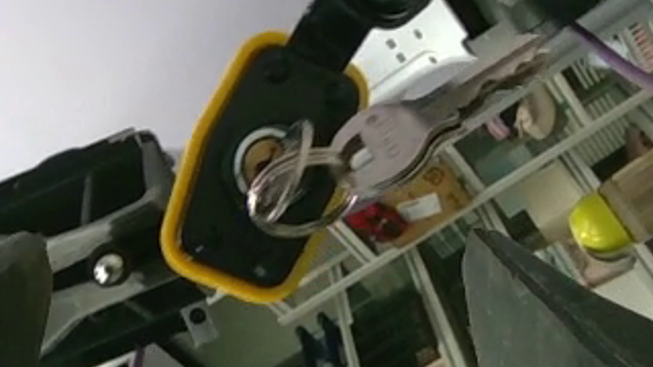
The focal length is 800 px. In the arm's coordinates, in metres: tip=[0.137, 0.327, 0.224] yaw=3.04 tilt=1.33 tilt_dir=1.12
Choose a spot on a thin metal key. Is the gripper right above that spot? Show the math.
Thin metal key: pixel (388, 141)
Spot straight below the gripper: (258, 240)
Gap right in the image ≈ -0.004 m
Gap up in the image ≈ 0.004 m
Image right, in the arm's axes = (cos(yaw), sin(yaw)) = (cos(3.04), sin(3.04)) = (-0.995, 0.101)
Image up, in the arm's axes = (-sin(yaw), cos(yaw)) = (-0.101, -0.995)
Move = gap right · image right + gap up · image up = -0.004 · (-0.995, 0.101) + 0.004 · (-0.101, -0.995) = (0.004, -0.004) m
New position = tip + move = (0.137, 0.327) + (0.004, -0.004) = (0.141, 0.323) m
Length of the move = √(0.004² + (-0.004)²) = 0.006 m
Lined up (within 0.02 m)? 0.006 < 0.02, so yes
